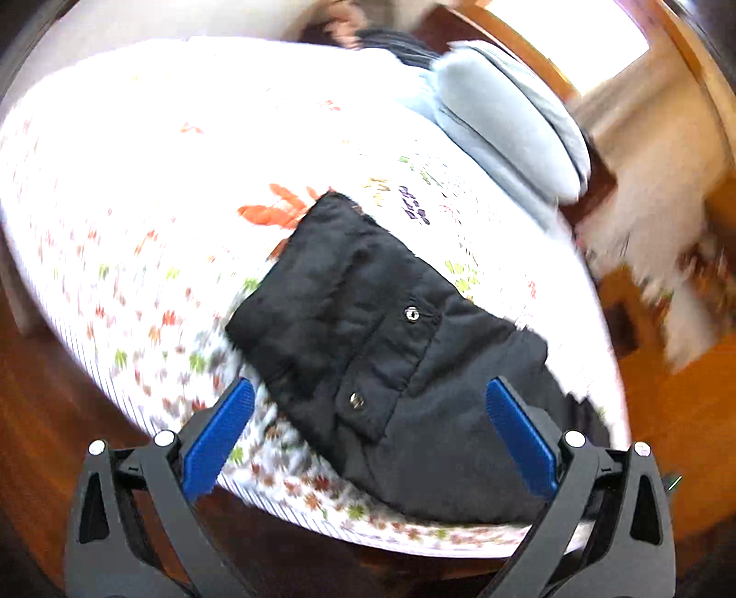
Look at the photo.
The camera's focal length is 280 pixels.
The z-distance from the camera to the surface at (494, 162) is 84.6 cm.
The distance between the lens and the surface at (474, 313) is 25.1 cm.
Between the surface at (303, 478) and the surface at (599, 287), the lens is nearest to the surface at (303, 478).
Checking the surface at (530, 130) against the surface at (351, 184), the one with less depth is the surface at (351, 184).
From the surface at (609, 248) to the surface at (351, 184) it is 255.1 cm.
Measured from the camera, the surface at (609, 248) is 176.1 cm away.
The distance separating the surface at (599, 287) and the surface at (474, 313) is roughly 231.9 cm.
